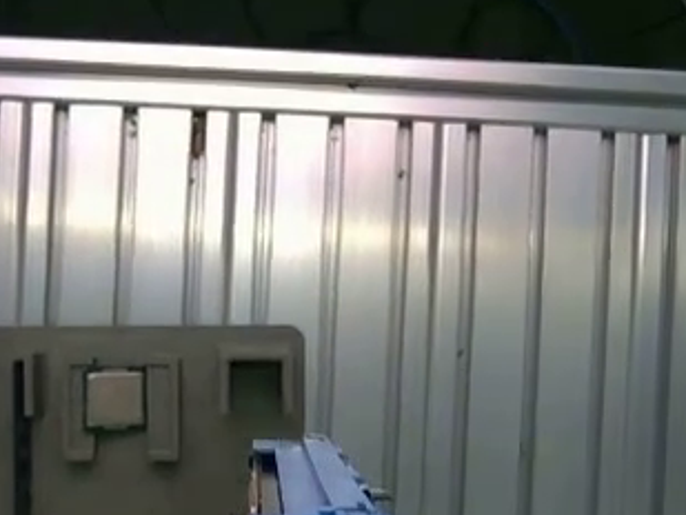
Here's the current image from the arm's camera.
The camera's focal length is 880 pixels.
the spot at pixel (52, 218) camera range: 501 mm.
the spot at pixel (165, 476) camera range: 483 mm.
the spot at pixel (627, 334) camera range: 529 mm.
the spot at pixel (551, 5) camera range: 1415 mm.
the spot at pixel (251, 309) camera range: 504 mm.
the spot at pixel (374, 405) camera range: 509 mm.
